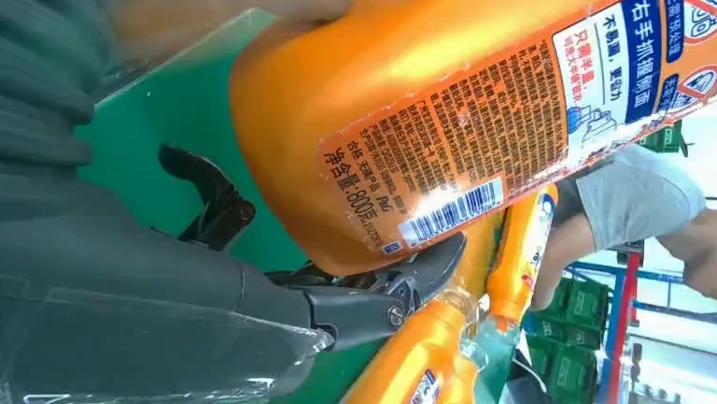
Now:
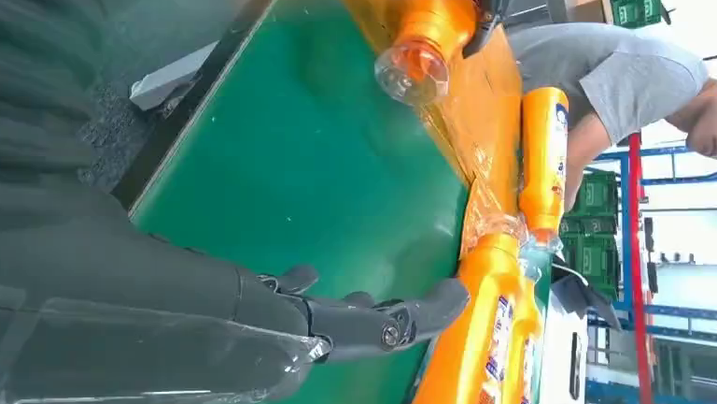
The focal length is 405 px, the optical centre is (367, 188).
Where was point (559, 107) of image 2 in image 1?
[547, 197]
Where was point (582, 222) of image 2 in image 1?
[565, 329]
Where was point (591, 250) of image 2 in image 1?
[570, 361]
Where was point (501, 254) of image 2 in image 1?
[441, 326]
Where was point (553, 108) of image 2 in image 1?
[540, 196]
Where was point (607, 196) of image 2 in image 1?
[596, 310]
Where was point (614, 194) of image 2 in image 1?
[604, 310]
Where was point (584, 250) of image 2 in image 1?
[563, 359]
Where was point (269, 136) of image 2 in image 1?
[208, 129]
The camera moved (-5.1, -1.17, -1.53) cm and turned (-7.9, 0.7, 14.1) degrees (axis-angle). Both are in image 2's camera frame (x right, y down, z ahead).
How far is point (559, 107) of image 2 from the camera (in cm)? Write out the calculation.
In image 1: (547, 197)
Lens distortion: small
Without the rotation = (547, 197) rotated by (7.9, -0.7, -14.1) degrees = (533, 98)
Disparity in x = 533 - 559 = -26 px
Pixels from centre = 533 - 367 = 166 px
Depth = (focal length * move right - pixels from centre * move ahead) / disparity = (405 * (-5.1) - 166 * (-1.53)) / (-26) = (-2065.5 - (-253.98)) / (-26) = -1811.52 / (-26) = 69.7 cm
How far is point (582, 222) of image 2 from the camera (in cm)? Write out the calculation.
In image 1: (565, 329)
Lens distortion: small
Without the rotation = (565, 329) rotated by (7.9, -0.7, -14.1) degrees = (574, 220)
Disparity in x = 574 - 582 = -8 px, too small to triangulate
Depth ~ 267.8 cm
